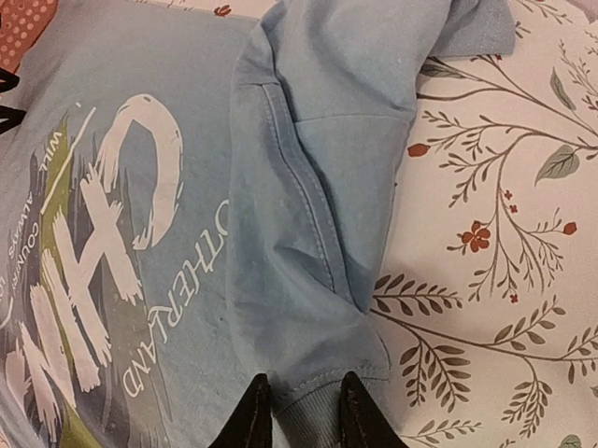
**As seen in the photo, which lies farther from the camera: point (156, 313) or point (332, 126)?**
In terms of distance to the camera, between point (156, 313) and point (332, 126) the larger belongs to point (156, 313).

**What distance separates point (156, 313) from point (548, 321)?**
Point (156, 313) and point (548, 321) sit about 0.195 m from each other.

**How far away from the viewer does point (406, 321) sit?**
Relative to the camera, point (406, 321) sits at a depth of 0.127 m.

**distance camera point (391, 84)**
The distance between the lens and point (391, 84) is 0.128 m.

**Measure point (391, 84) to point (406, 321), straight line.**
The real-world distance between point (391, 84) and point (406, 321) is approximately 0.103 m.

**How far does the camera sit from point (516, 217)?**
Judging by eye, point (516, 217) is 0.121 m from the camera.

